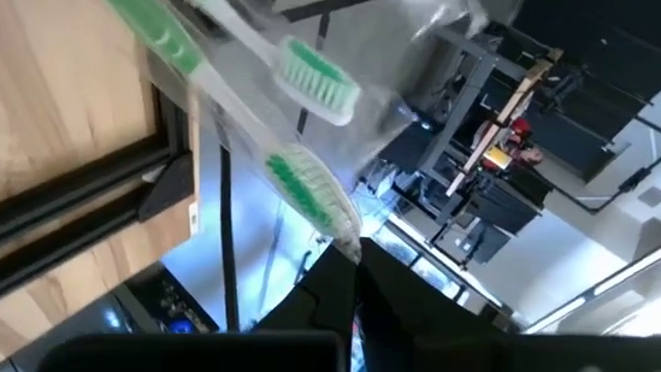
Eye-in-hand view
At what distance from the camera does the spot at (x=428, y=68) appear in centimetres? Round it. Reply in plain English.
The spot at (x=428, y=68) sits about 340 centimeters away.
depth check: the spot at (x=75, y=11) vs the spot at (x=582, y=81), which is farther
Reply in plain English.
The spot at (x=582, y=81) lies farther out.
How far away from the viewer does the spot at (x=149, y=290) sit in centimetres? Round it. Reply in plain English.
189 centimeters or so.
